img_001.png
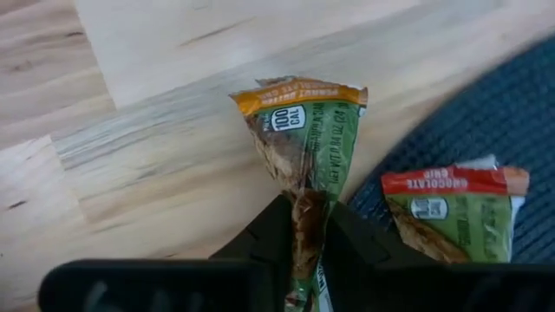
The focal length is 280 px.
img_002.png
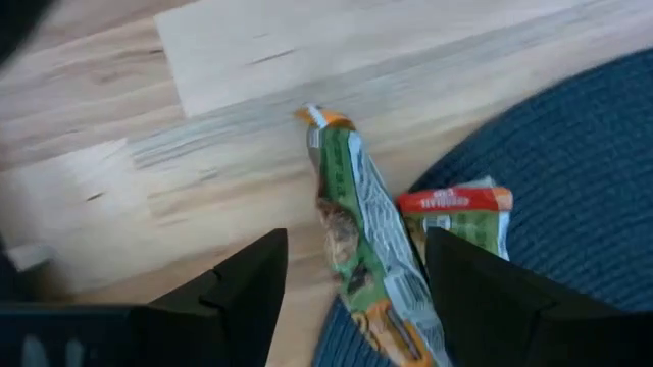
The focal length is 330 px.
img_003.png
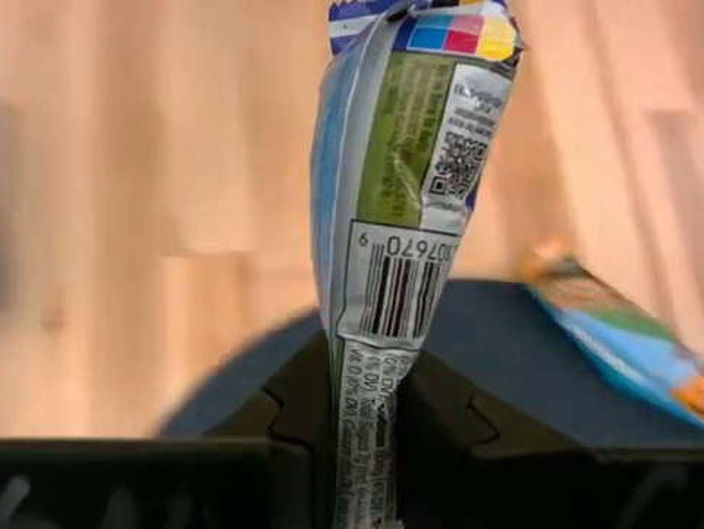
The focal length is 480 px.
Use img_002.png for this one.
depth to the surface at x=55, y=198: 15.9 cm
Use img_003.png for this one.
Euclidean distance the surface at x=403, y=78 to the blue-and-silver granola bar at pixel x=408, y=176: 1.4 cm
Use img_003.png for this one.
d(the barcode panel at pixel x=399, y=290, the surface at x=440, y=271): 0.7 cm
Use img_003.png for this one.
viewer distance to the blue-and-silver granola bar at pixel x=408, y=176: 7.0 cm
